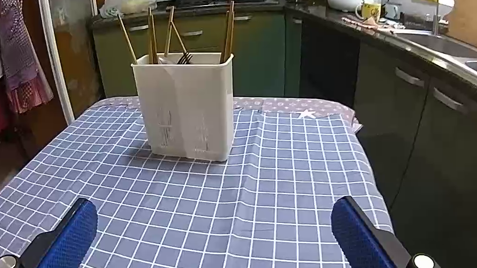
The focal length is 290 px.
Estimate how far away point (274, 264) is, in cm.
27.8
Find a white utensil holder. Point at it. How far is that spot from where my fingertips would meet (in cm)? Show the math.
Where the fingertips would meet: at (213, 202), depth ≈ 12.9 cm
White utensil holder: at (185, 102), depth ≈ 41.3 cm
Ahead = object depth - fingertip depth = 41.3 - 12.9 = 28.4 cm
Right of the fingertips ≈ -3.7 cm
Down from the fingertips ≈ -6.6 cm
Distance = √(ahead² + right² + down²) = √(28.4² + (-3.7)² + (-6.6)²) = 29.4 cm
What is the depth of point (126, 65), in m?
1.86
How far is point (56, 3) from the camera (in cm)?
125.7
